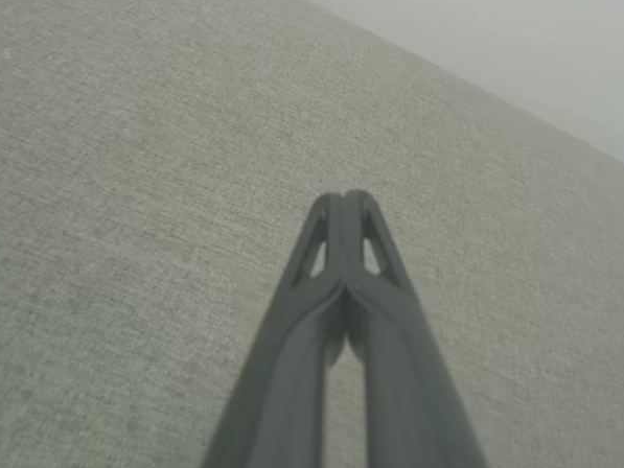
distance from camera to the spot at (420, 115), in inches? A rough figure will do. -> ~14 inches
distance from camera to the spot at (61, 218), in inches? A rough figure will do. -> ~8 inches
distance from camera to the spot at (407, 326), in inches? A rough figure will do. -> ~3 inches
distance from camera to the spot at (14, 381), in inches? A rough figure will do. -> ~7 inches
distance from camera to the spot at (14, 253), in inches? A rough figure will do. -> ~7 inches
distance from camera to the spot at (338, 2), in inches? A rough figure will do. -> ~24 inches
